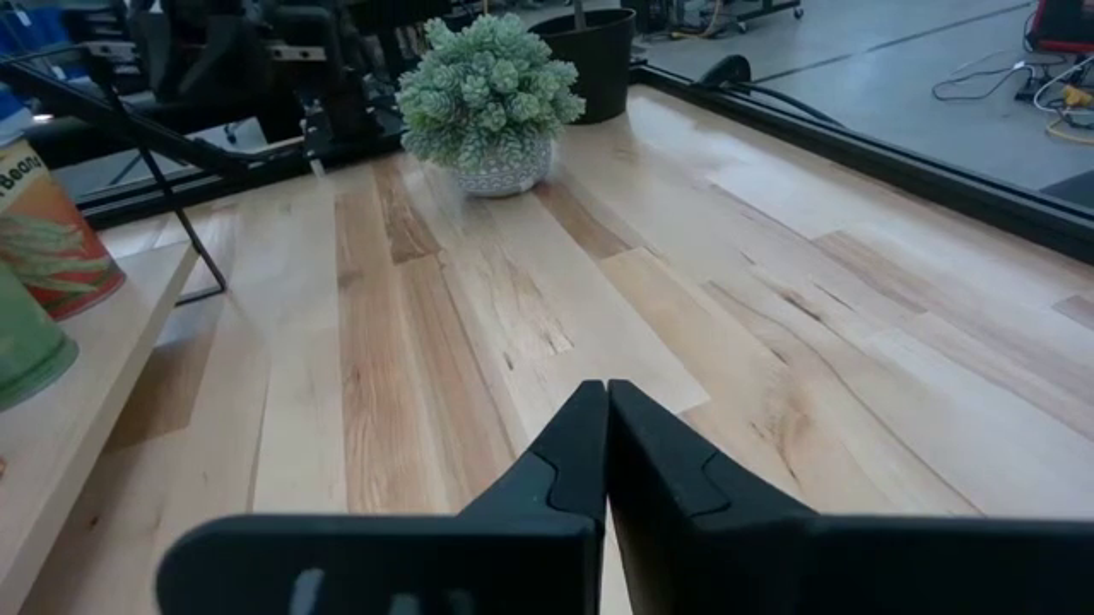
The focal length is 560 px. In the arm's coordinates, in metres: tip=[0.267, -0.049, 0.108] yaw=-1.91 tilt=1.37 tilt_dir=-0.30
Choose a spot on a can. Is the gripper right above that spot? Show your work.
Can: at (55, 255)
Where the gripper would land: below the image
Error right in the image: about -0.315 m
Error up in the image: about 0.213 m
Image right, in the arm's axes = (cos(yaw), sin(yaw)) = (cos(-1.91), sin(-1.91)) = (-0.333, -0.943)
Image up, in the arm's axes = (-sin(yaw), cos(yaw)) = (0.943, -0.333)
Move = error right * image right + error up * image up = -0.315 * (-0.333, -0.943) + 0.213 * (0.943, -0.333) = (0.306, 0.226) m
New position = tip + move = (0.267, -0.049) + (0.306, 0.226) = (0.573, 0.177) m
Length of the move = sqrt(0.306^2 + 0.226^2) = 0.380 m
Lined up (within 0.02 m)? 0.380 >= 0.02, so no
